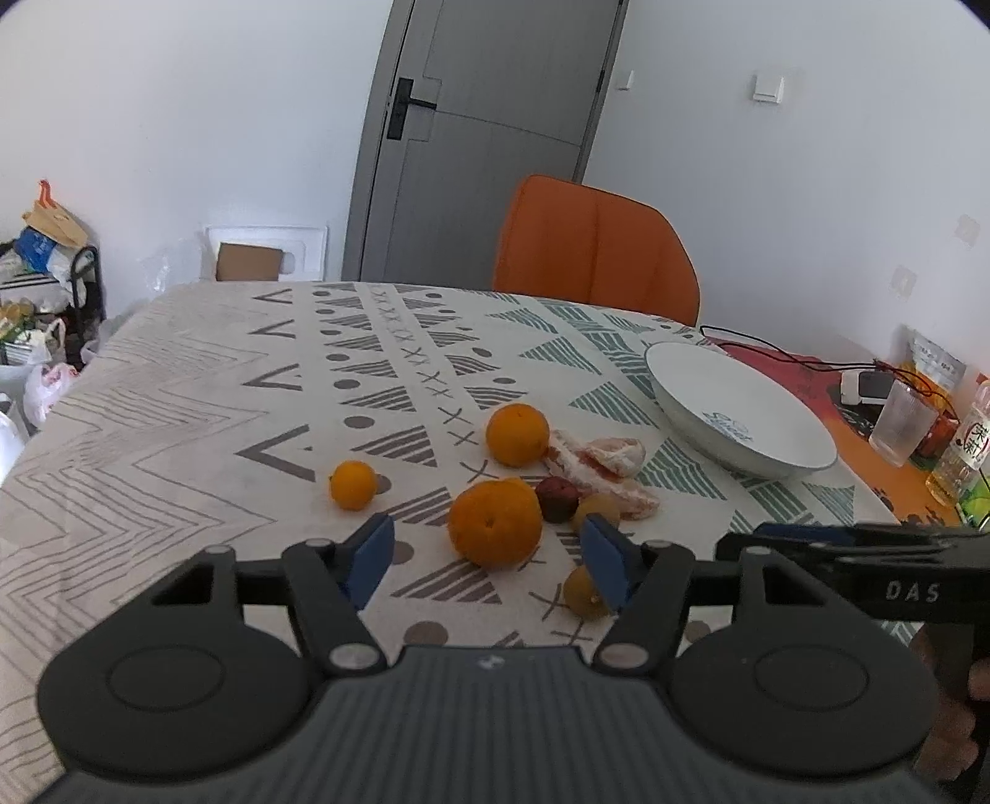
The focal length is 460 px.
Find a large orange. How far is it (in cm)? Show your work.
Pixel: (496, 520)
Edge pixels: (448, 529), (541, 519)
Apparent size = √((541 − 448)² + (529 − 519)²) = 94 px
True size ≈ 4.3 cm
Distance = focal length × true size ÷ apparent size = 460 × 4.3 ÷ 94 = 21.0 cm
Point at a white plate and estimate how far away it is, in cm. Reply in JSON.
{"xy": [744, 420], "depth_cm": 40.3}
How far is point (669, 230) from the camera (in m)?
0.876
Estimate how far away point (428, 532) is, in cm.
22.1
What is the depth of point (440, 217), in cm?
160.0
